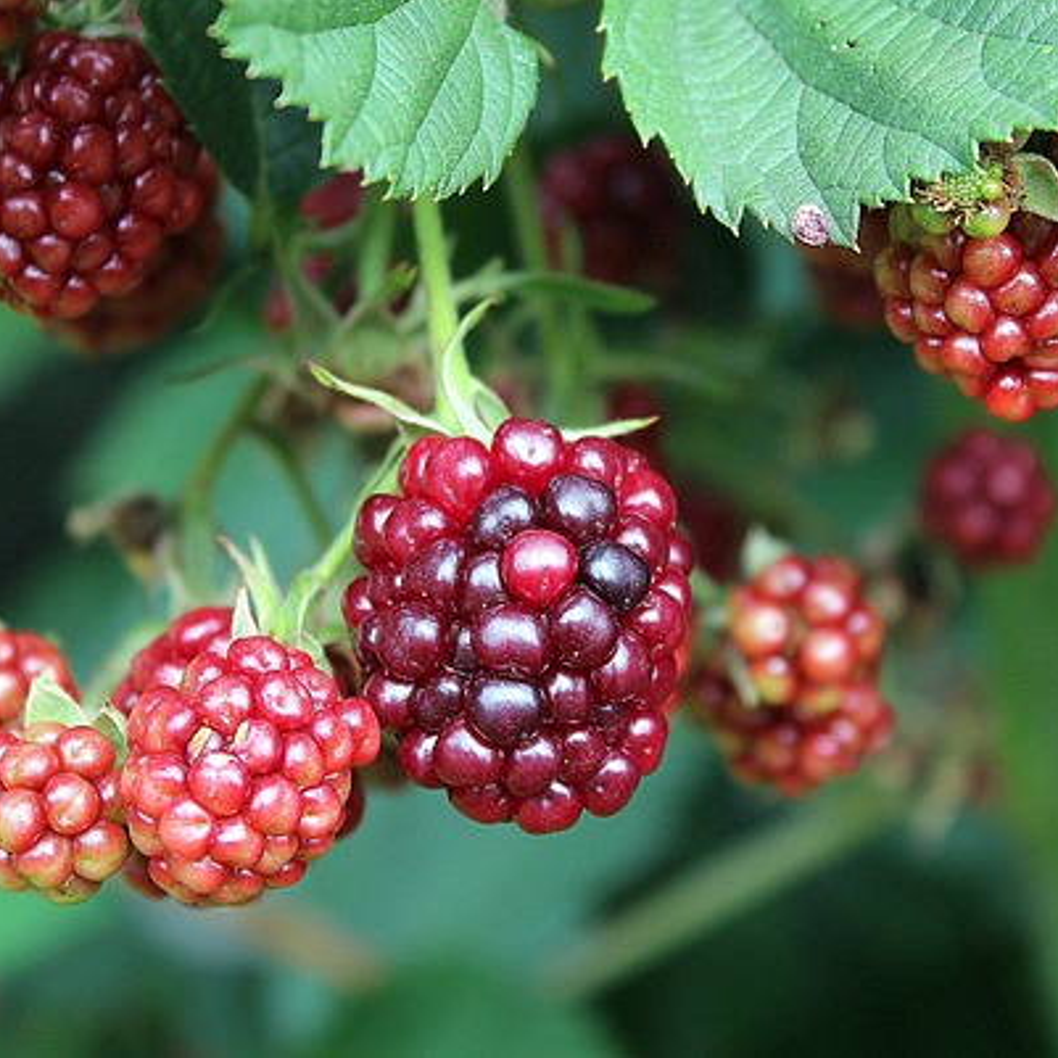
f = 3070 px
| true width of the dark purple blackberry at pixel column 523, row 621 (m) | 0.02 |
